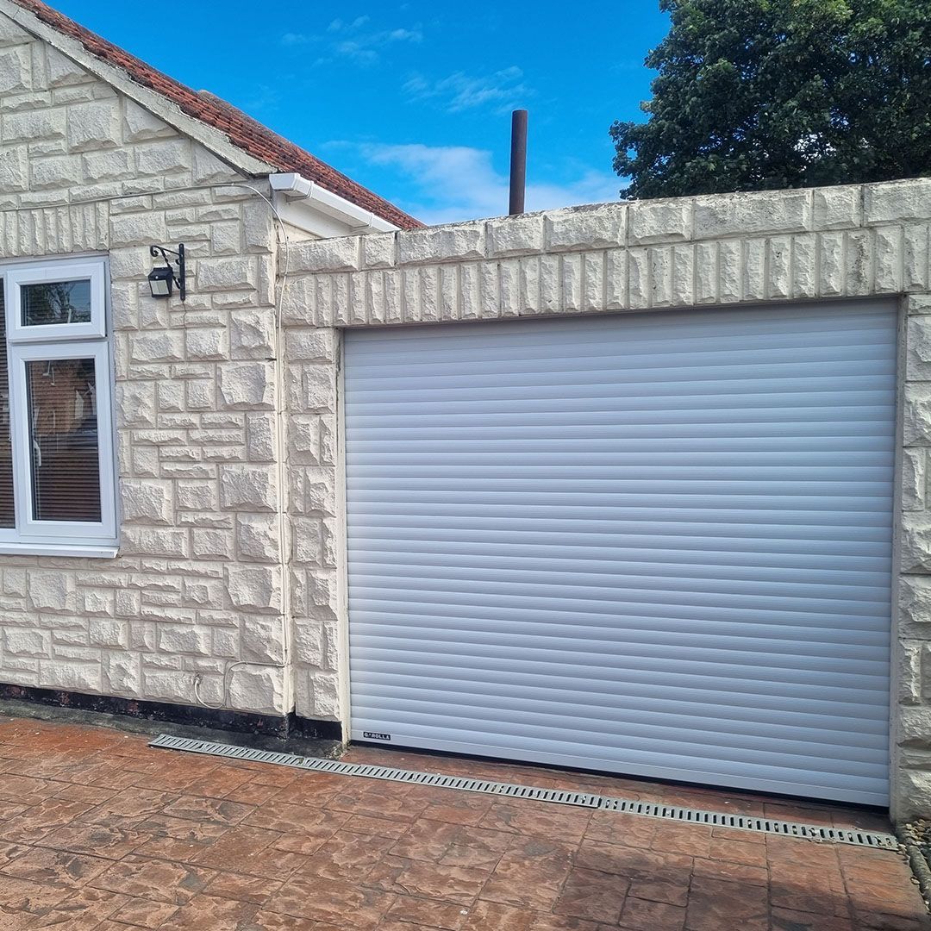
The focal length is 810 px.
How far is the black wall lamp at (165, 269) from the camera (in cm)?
527.7
